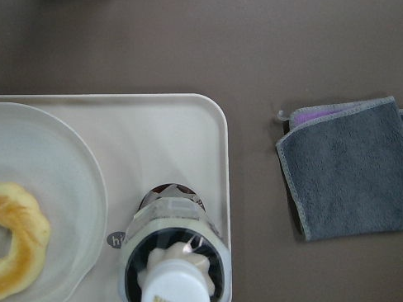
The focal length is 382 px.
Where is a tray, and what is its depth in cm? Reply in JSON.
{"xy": [170, 123], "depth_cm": 38.2}
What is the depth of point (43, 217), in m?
0.35
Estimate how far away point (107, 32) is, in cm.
39.4
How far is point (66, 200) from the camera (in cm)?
37.0
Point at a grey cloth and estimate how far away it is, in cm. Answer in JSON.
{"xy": [351, 163], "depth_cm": 37.1}
